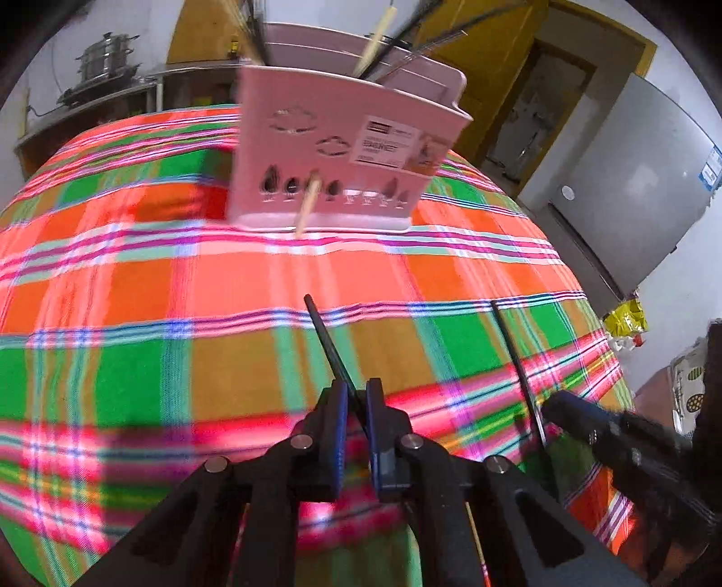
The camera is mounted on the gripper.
[request] Depth of the spot at (357,277) from the viewer? Reply in plain English.
[reply] I'd estimate 17.1 centimetres.
[request] Which object has the greater depth, the wooden chopstick near (308,205) or the plaid tablecloth near (136,280)? Reply in plain English.
[reply] The wooden chopstick is farther.
[request] i need the depth for the black chopstick near (326,336)
Reply in plain English.
[reply] It's roughly 14.2 centimetres from the lens.
[request] distance from camera to the pink utensil basket near (344,149)? Reply in plain English.
[reply] Somewhere near 14.4 centimetres.
[request] The spot at (178,179) is how far from the camera? Reply in plain English.
[reply] About 17.1 centimetres.
[request] distance camera the spot at (374,356)
Reply in plain English.
[reply] Roughly 14.3 centimetres from the viewpoint.
[request] The spot at (203,364) is how far from the camera? Reply in plain English.
[reply] The spot at (203,364) sits about 11.4 centimetres away.
[request] If I'm looking through this camera, how far away is the spot at (370,96)? Reply in plain English.
[reply] 11.4 centimetres or so.
